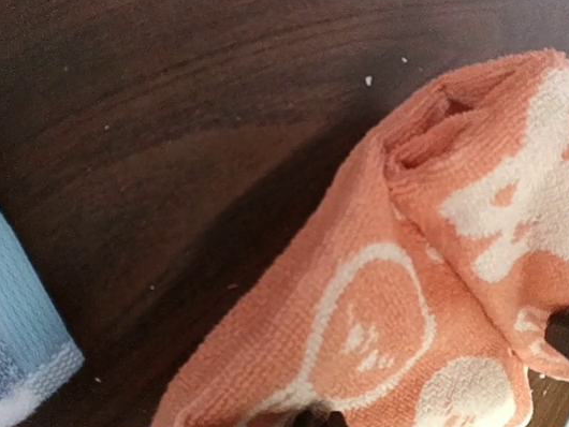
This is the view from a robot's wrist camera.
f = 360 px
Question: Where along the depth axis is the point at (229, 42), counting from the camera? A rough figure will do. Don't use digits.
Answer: Four inches.

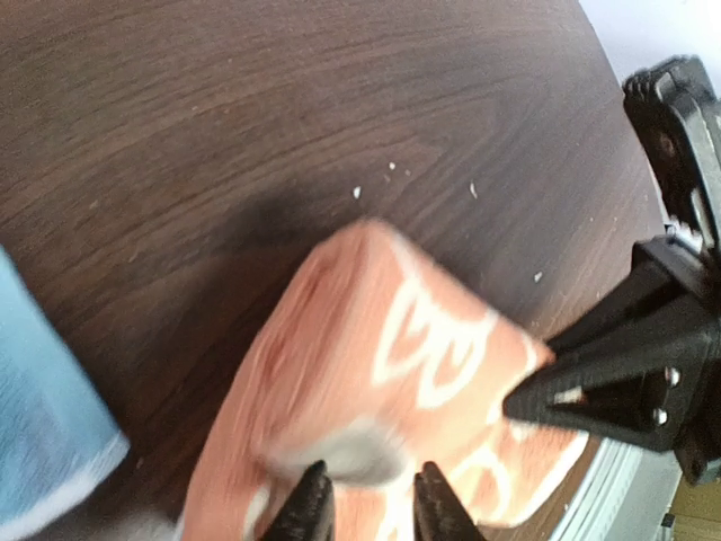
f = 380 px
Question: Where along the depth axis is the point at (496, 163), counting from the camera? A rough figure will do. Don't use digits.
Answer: Seven inches.

